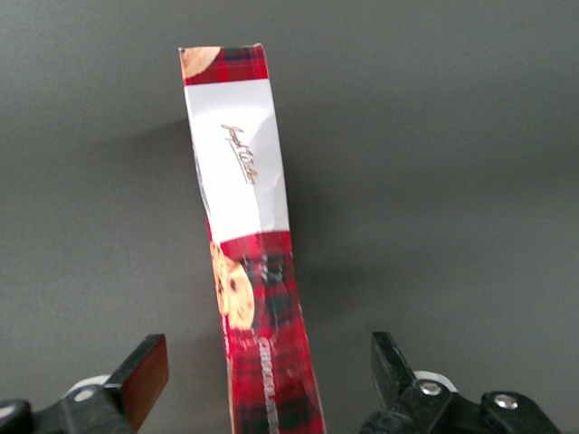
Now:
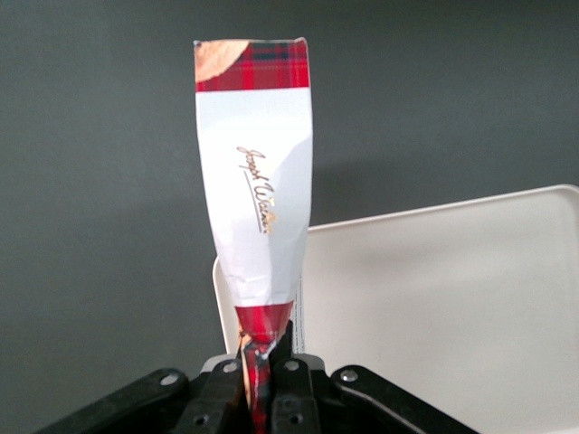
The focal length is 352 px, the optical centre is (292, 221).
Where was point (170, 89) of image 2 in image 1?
[13, 326]
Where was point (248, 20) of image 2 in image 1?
[147, 217]
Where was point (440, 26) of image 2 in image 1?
[414, 219]
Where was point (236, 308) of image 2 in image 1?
moved
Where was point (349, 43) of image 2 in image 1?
[296, 246]
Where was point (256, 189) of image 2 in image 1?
moved
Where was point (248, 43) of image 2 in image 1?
moved
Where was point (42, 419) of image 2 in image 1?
out of view
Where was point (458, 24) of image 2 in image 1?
[436, 216]
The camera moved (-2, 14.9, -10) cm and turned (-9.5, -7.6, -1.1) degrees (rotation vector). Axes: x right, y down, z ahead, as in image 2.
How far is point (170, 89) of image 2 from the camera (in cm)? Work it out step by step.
Same point in image 1: (13, 326)
Lens distortion: small
With the camera's turn undone = (13, 326) rotated by (9.5, 7.6, 1.1) degrees = (88, 254)
Shift in y = 254 - 89 = 165 px
Pixels from centre = 254 - 221 = 33 px
Depth = (focal length × move down - pixels from centre × move ahead) / shift = (352 × 14.9 - 33 × (-10)) / 165 = (5244.8 - (-330)) / 165 = 5574.8 / 165 = 33.8 cm
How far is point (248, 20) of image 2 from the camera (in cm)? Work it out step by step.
Same point in image 1: (147, 217)
Lens distortion: small
With the camera's turn undone = (147, 217) rotated by (9.5, 7.6, 1.1) degrees = (198, 157)
Shift in y = 157 - 20 = 137 px
Pixels from centre = 157 - 221 = -64 px
Depth = (focal length × move down - pixels from centre × move ahead) / shift = (352 × 14.9 - (-64) × (-10)) / 137 = (5244.8 - 640) / 137 = 4604.8 / 137 = 33.6 cm
